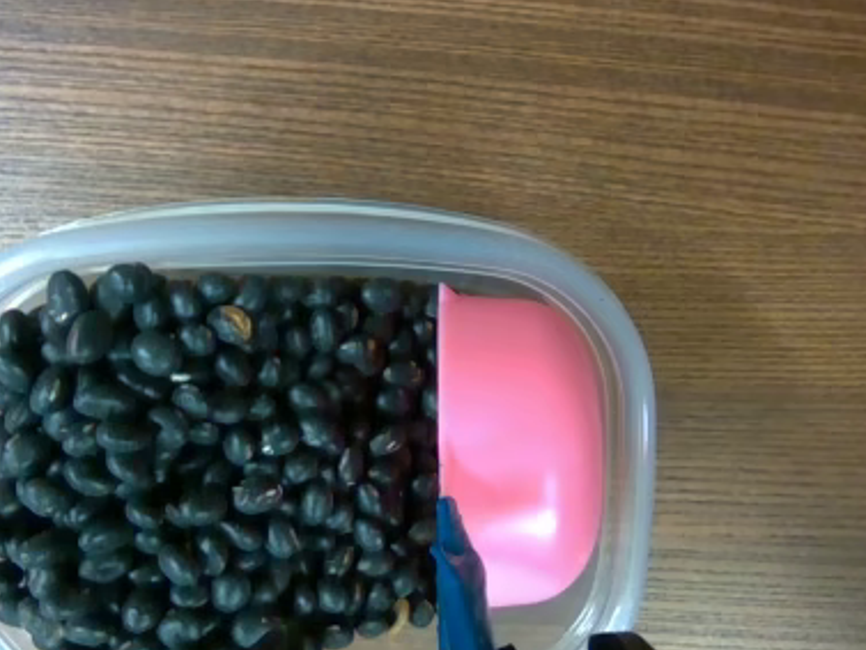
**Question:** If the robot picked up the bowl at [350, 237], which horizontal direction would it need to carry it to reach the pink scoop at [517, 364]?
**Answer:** Right.

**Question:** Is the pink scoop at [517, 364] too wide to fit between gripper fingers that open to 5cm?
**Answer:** No.

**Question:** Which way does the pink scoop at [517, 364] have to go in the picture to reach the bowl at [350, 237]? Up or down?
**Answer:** Up.

